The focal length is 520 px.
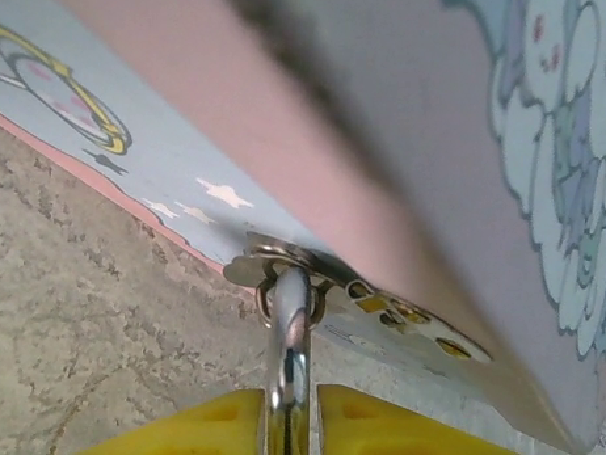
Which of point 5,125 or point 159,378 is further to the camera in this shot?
point 159,378

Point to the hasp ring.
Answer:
[318, 302]

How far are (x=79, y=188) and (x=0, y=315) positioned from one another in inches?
1.00

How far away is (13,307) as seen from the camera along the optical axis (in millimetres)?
86

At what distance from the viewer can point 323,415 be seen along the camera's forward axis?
77mm

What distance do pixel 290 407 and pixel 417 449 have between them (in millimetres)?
19

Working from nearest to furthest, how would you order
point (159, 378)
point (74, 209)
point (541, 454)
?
1. point (74, 209)
2. point (159, 378)
3. point (541, 454)

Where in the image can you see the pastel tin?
(482, 101)

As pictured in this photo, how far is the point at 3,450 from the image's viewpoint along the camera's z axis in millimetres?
89

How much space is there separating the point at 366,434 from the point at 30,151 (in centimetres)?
6.9

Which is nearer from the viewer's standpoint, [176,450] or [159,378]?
[176,450]

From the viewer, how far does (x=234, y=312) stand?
0.128 meters

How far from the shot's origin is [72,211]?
0.299 ft

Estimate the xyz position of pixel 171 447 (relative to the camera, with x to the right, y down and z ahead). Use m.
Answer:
(-0.018, 0.030, 0.070)

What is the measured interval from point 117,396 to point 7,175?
5.1 cm

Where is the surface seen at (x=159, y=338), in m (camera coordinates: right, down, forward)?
(-0.032, 0.024, 0.112)

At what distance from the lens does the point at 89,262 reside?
0.314ft

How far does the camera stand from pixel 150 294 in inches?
4.23

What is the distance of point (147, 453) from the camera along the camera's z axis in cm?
6.9
